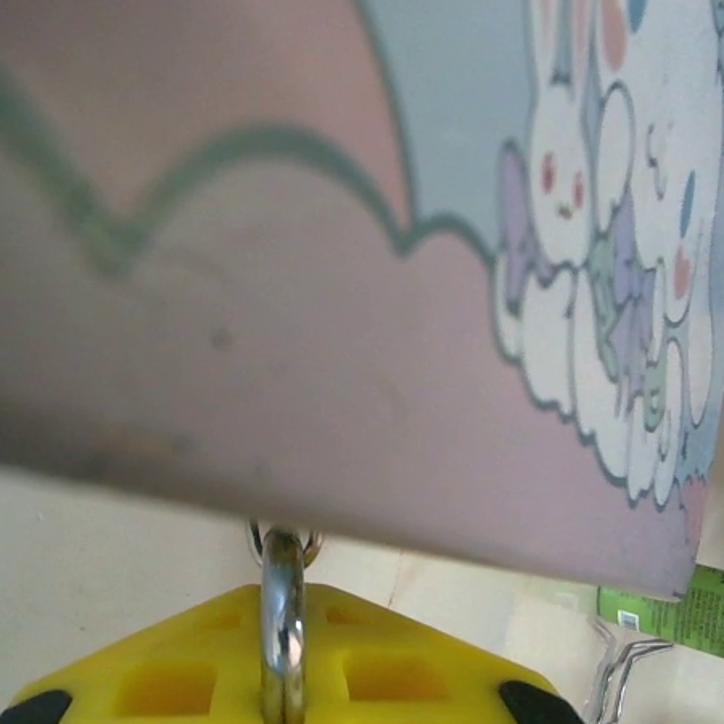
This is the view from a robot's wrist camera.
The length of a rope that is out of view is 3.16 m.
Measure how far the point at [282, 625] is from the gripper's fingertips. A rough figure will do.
3 centimeters
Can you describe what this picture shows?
A close-up of a pinkish panel printed with cartoon characters, including a white rabbit, above a yellow piece with a shiny metal loop, with a green labelled item and some bent metal wire off to the right on a pale surface.
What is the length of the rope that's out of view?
The rope is 3.16 m long.
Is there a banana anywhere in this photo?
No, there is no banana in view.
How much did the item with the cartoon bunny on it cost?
Can't tell from the photo.
